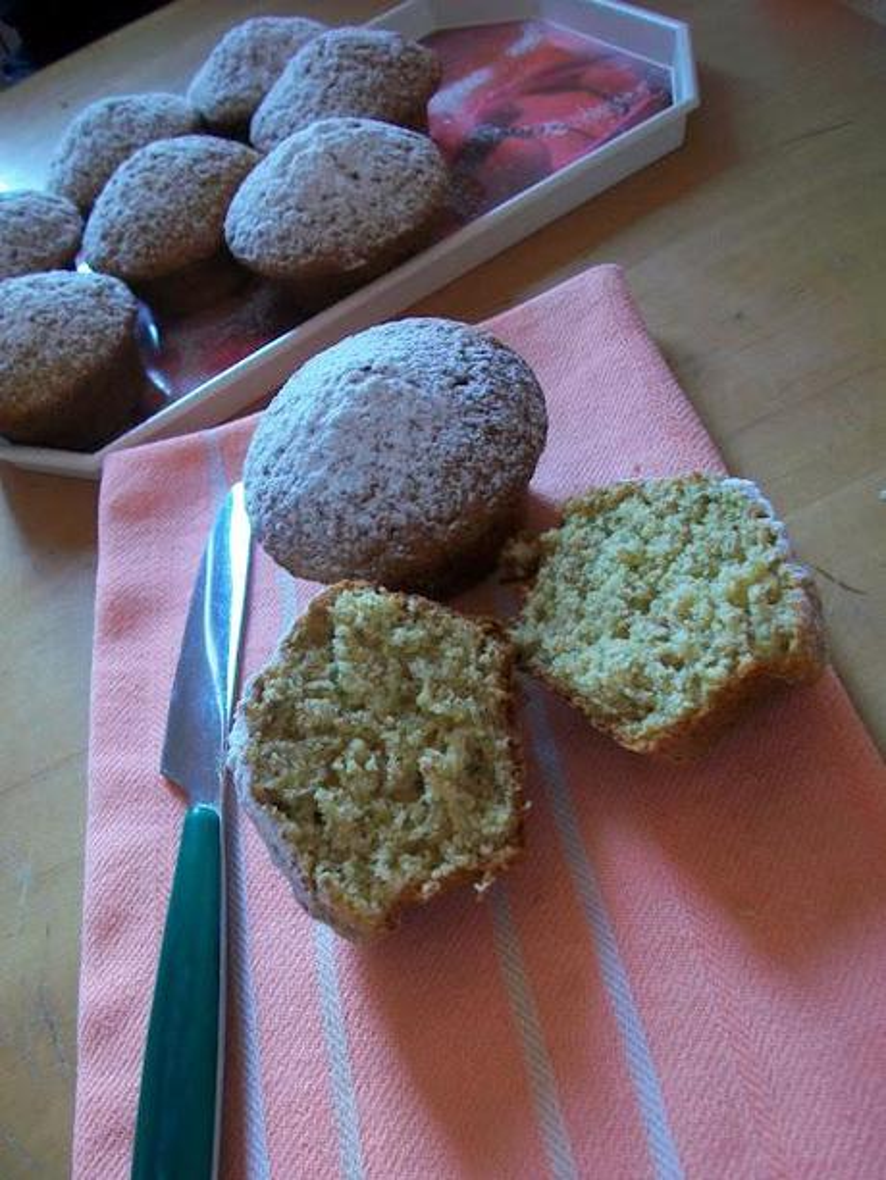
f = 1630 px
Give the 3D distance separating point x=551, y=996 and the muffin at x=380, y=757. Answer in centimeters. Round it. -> 6cm
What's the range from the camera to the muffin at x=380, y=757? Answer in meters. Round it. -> 0.33m
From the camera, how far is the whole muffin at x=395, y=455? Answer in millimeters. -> 351mm
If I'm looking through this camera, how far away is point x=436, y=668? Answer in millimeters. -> 332mm
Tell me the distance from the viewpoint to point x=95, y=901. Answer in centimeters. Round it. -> 35cm
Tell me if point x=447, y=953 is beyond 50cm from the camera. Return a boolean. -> false
